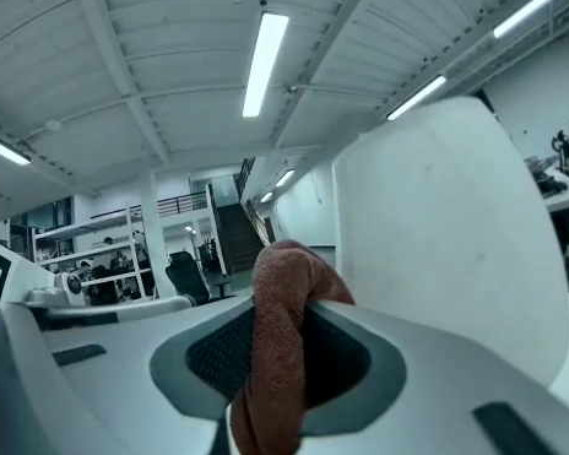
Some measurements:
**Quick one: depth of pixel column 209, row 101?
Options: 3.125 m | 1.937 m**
1.937 m

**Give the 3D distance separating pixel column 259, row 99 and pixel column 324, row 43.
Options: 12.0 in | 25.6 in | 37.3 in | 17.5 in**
37.3 in

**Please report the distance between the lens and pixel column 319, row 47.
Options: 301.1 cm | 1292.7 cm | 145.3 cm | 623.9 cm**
145.3 cm

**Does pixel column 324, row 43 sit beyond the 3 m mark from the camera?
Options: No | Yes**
No

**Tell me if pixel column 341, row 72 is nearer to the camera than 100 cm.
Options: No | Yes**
No

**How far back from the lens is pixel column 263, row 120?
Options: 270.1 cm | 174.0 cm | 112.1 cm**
270.1 cm

